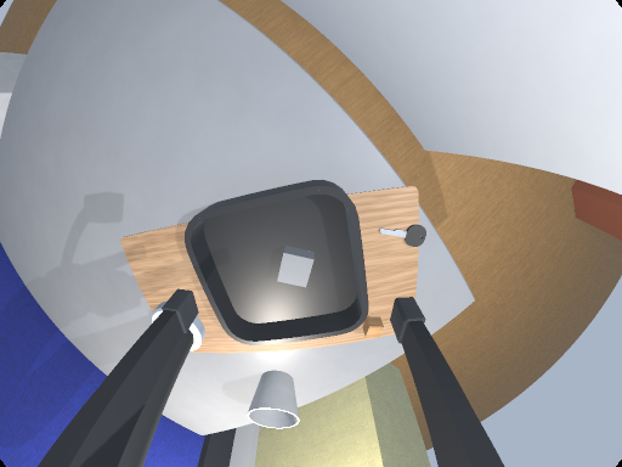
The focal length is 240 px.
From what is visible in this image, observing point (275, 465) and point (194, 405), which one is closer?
point (194, 405)

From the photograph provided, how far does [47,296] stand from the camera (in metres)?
0.319

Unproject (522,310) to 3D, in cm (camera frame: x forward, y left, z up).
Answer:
(136.1, -176.7, -64.3)

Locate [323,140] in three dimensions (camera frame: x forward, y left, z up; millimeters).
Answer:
(232, -13, 95)

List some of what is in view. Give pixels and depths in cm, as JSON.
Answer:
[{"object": "tray", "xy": [254, 255], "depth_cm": 27.3}, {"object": "key", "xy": [408, 235], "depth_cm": 26.5}, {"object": "cup", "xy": [276, 398], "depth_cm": 29.6}, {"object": "cube", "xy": [373, 326], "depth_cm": 29.3}, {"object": "block", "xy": [295, 266], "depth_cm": 25.6}]

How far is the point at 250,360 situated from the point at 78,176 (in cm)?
40.4

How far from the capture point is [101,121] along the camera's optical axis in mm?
207

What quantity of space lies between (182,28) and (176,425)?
35.79 inches

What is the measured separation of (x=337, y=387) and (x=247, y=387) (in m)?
0.170

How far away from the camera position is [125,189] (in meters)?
0.243

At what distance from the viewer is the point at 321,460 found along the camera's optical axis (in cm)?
76.1

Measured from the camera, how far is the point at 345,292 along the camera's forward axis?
0.960 feet

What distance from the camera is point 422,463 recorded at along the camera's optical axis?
722mm

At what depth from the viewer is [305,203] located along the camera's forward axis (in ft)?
0.825

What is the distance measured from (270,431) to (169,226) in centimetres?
149.5

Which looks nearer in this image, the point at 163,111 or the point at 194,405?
the point at 163,111

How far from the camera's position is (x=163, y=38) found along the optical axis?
17.7 centimetres

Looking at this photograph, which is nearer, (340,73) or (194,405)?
(194,405)
